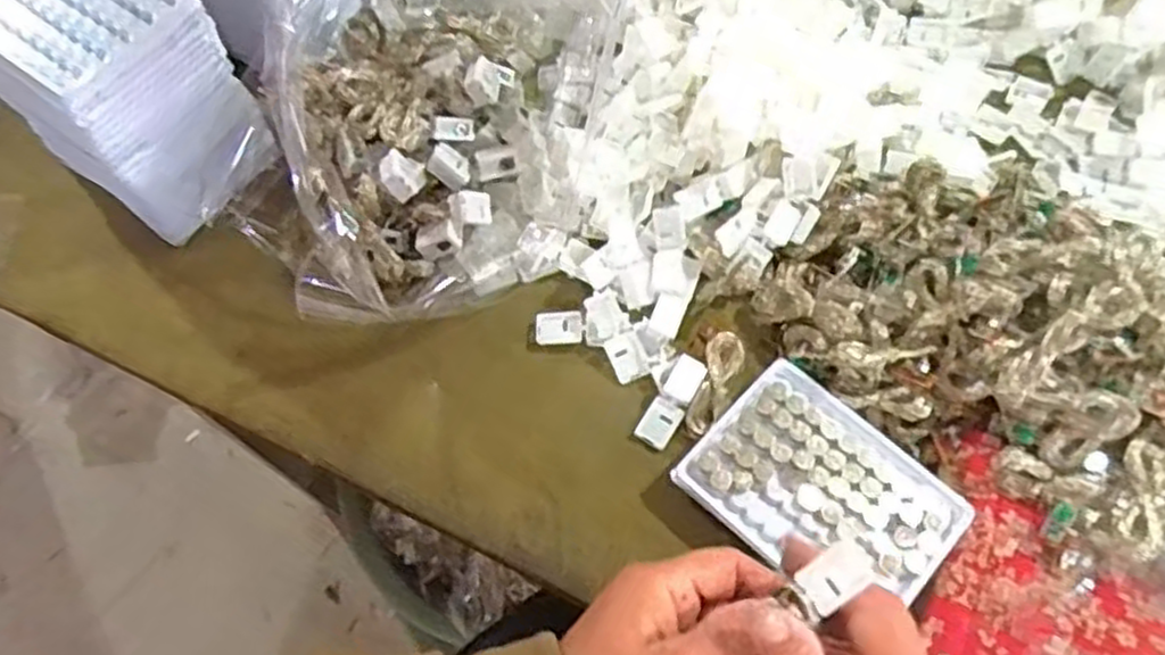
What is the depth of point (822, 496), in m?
0.432
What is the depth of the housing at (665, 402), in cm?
47.1
